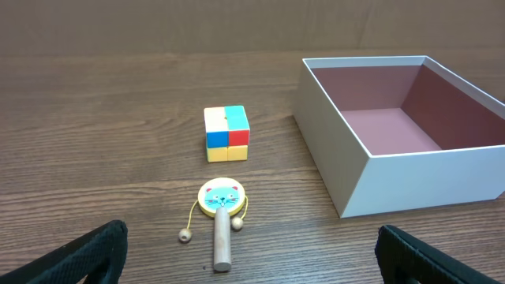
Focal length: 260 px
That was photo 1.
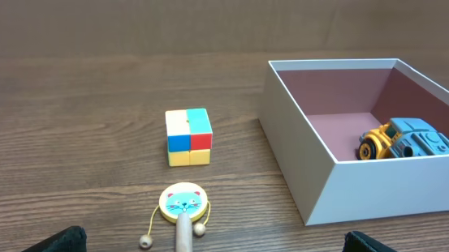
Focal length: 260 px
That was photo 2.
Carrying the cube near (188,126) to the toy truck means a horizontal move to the right in the frame.
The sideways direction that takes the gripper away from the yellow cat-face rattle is right.
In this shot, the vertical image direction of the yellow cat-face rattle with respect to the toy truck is down.
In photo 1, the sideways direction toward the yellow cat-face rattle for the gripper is left.
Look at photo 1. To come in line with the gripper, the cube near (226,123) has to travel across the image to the right.
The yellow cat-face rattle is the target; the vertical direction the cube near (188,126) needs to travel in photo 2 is down.
